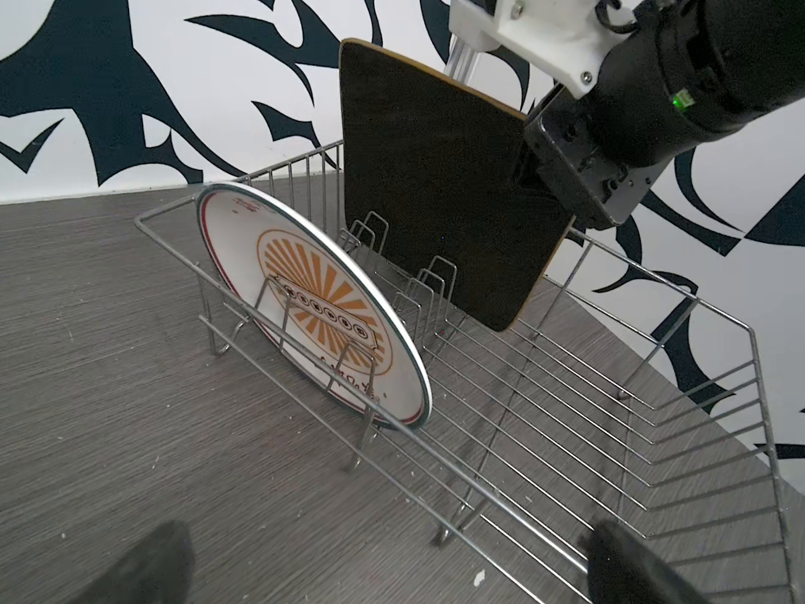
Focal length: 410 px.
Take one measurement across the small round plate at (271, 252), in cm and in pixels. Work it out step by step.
Physical size ~ 18.0 cm
Edges: (200, 192), (432, 399)
Apparent size = sqrt((432 - 200)**2 + (399 - 192)**2) = 311 px
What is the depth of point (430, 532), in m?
0.308
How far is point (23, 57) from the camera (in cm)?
38.2
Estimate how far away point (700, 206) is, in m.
0.505
